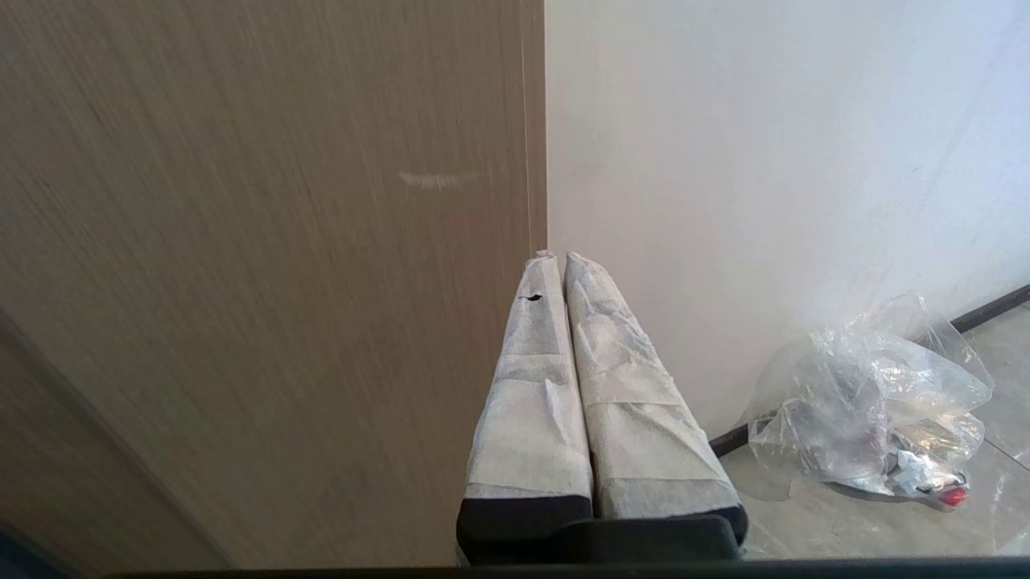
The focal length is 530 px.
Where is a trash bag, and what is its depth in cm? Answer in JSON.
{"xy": [871, 388], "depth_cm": 70.1}
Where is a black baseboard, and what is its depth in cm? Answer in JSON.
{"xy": [731, 441], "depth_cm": 88.6}
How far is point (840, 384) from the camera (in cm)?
72.0
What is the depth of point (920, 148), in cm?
63.8
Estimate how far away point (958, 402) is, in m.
0.734
